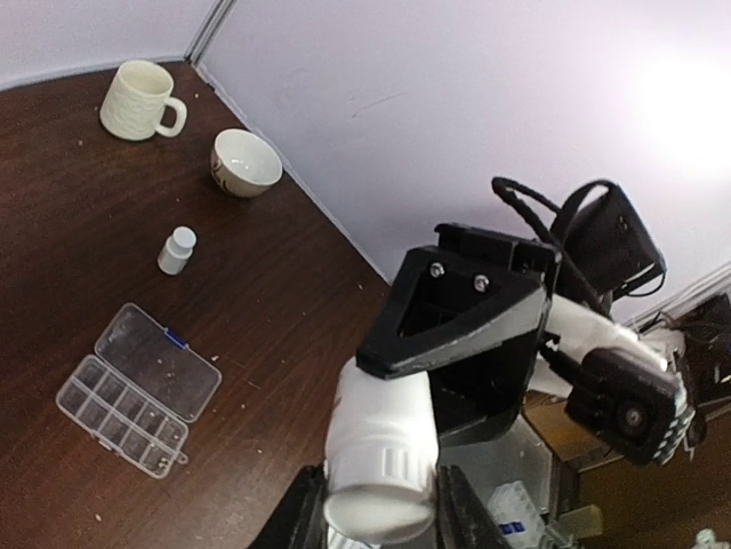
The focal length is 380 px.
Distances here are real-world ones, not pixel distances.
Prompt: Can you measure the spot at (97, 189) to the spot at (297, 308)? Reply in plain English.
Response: Going straight from the spot at (97, 189) to the spot at (297, 308) covers 326 mm.

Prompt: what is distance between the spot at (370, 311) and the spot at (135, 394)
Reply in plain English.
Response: As the crow flies, the spot at (370, 311) to the spot at (135, 394) is 406 mm.

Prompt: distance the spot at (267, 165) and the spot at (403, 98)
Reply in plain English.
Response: Measured point to point, the spot at (267, 165) and the spot at (403, 98) are 261 mm apart.

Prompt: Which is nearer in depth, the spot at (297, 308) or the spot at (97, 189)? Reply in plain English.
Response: In the comparison between the spot at (297, 308) and the spot at (97, 189), the closer to the camera is the spot at (97, 189).

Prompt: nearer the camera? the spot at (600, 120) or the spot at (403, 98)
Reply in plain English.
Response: Looking at the spot at (600, 120) and the spot at (403, 98), the camera sits closer to the spot at (600, 120).

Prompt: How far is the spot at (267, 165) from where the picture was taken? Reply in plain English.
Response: The camera's distance to the spot at (267, 165) comes out to 574 mm.

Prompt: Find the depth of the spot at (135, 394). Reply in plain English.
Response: From the viewpoint of this photo, the spot at (135, 394) is 321 mm away.

